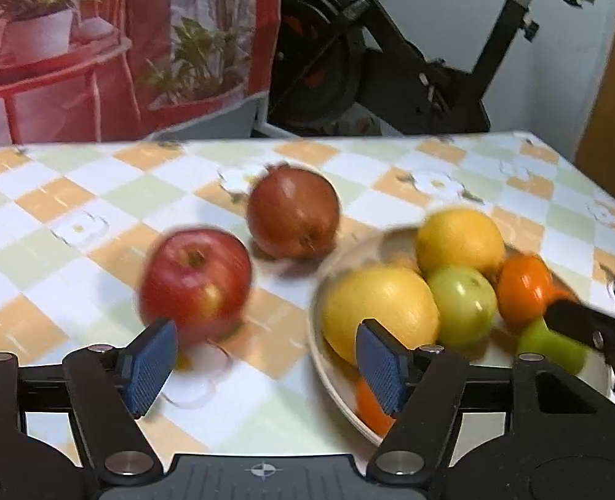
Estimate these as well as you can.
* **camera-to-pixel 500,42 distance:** 38.8 inches.
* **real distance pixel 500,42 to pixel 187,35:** 30.1 inches.
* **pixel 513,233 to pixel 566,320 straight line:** 7.9 inches.
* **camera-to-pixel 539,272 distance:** 10.1 inches.
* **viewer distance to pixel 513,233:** 15.1 inches.
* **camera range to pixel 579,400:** 2.8 inches.
